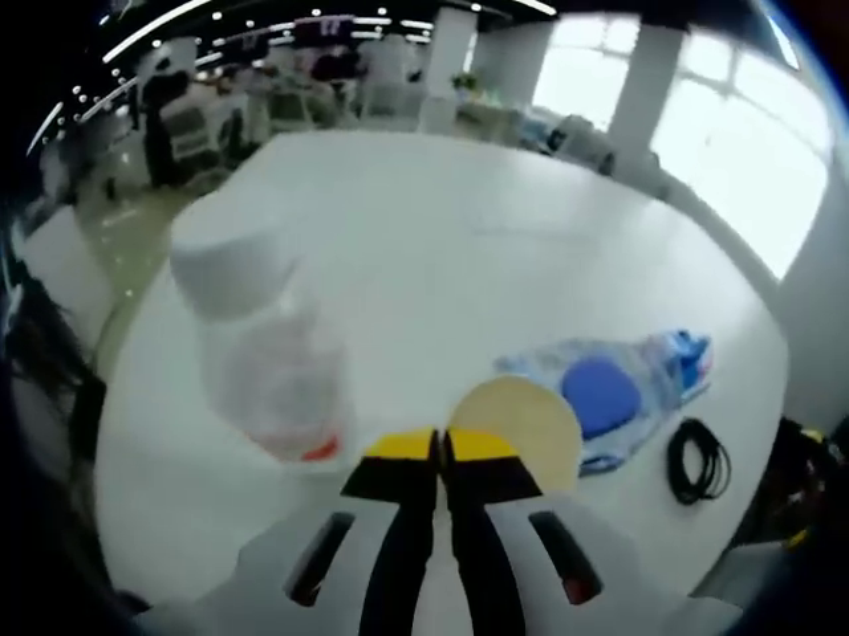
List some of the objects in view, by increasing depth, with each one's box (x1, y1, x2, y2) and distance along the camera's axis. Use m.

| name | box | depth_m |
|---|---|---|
| beige round disc | [448, 376, 582, 492] | 0.113 |
| office chair | [610, 150, 671, 201] | 1.197 |
| office chair | [268, 89, 316, 134] | 1.457 |
| office chair | [359, 85, 426, 131] | 1.750 |
| office chair | [541, 115, 616, 172] | 1.755 |
| green potted plant | [451, 72, 479, 97] | 2.523 |

